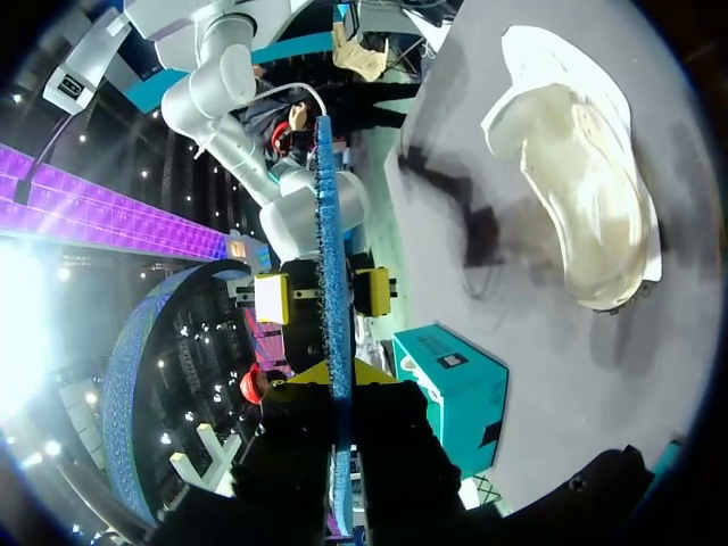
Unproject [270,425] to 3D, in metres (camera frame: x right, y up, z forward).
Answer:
(-0.028, -0.050, 0.063)

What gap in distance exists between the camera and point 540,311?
265 mm

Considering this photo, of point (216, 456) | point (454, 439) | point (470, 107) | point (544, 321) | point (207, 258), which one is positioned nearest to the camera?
point (544, 321)

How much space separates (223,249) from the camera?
5.392 m

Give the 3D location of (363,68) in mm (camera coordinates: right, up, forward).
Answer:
(72, 1872, 1626)

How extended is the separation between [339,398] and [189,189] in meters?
6.297

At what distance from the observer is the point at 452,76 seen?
12.19 inches

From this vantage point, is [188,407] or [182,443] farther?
[188,407]

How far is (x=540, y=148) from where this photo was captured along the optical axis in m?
0.139

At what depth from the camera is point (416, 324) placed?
892 mm

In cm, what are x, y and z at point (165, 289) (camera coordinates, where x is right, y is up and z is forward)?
(-374.0, -33.7, 364.8)

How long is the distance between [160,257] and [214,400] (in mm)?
3419

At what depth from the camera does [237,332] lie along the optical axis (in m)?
5.832

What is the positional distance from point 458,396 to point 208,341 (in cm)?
588.6

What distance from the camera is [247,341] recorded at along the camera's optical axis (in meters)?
6.144

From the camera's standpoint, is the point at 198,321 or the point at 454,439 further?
the point at 198,321

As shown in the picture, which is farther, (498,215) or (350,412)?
(498,215)

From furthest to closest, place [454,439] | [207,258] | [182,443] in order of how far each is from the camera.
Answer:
[207,258]
[182,443]
[454,439]

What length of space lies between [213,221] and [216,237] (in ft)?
1.967

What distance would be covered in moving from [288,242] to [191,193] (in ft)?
19.740

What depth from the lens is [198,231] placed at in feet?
14.943

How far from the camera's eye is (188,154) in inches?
172.33

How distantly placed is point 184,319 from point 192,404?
187.2 centimetres
